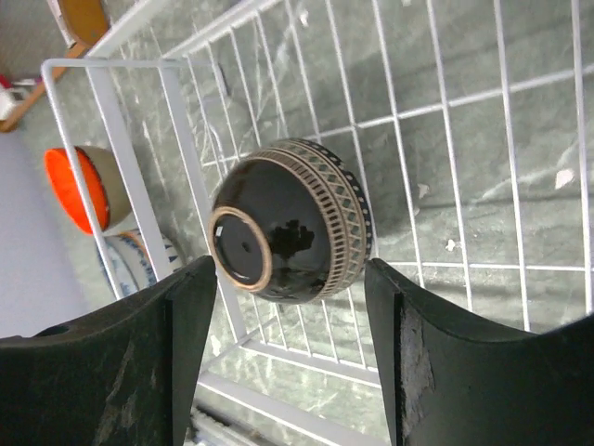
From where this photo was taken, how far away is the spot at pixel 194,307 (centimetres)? approx. 11 cm
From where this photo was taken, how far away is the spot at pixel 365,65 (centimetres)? approx. 24 cm
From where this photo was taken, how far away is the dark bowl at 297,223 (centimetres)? approx. 20 cm
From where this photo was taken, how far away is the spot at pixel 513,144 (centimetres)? approx. 20 cm
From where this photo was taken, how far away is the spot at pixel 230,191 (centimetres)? approx. 22 cm
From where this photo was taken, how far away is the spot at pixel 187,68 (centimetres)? approx. 35 cm
